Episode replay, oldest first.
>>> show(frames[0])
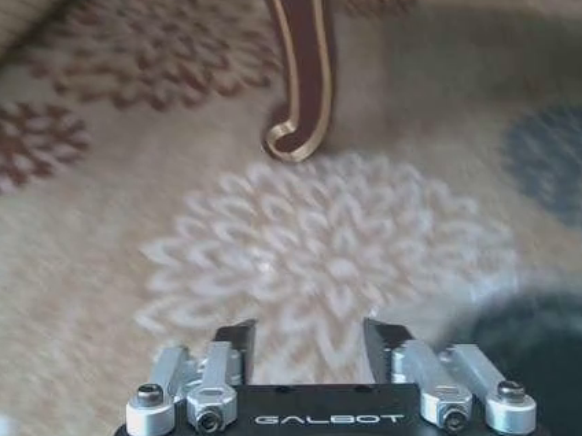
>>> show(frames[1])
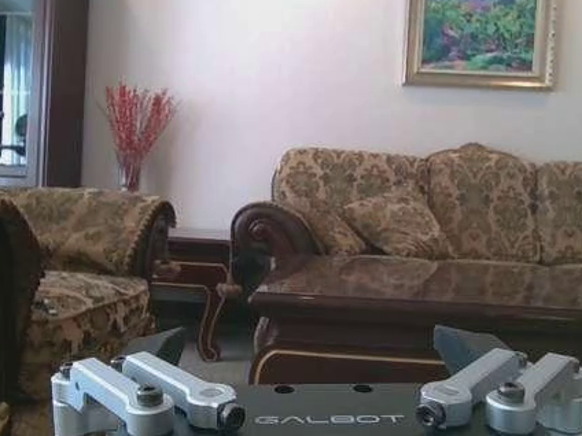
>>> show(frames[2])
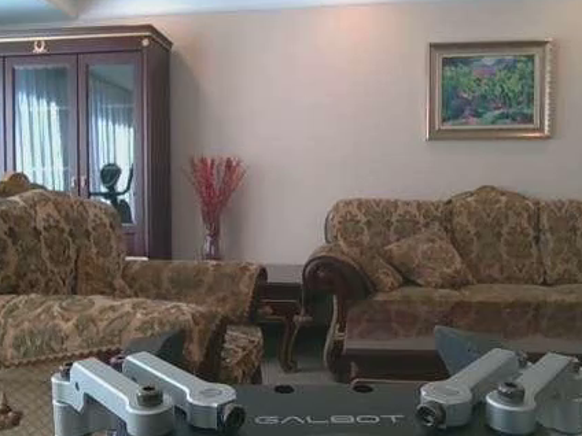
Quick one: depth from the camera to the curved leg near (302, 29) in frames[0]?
Looks like 0.629 m.
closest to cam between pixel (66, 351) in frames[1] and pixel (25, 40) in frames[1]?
Pixel (66, 351) in frames[1] is nearer the lens.
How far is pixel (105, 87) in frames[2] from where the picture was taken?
3.461 m from the camera.
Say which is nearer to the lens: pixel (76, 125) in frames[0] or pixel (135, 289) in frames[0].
Should be pixel (135, 289) in frames[0].
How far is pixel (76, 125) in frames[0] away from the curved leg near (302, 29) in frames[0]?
They're about 0.383 m apart.
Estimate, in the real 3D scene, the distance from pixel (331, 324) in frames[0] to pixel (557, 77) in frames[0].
Around 0.711 m, point to point.
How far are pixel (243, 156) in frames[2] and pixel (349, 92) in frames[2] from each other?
It's about 0.847 m.
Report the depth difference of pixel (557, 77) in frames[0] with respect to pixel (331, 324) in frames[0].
Pixel (557, 77) in frames[0] is farther by 0.418 m.
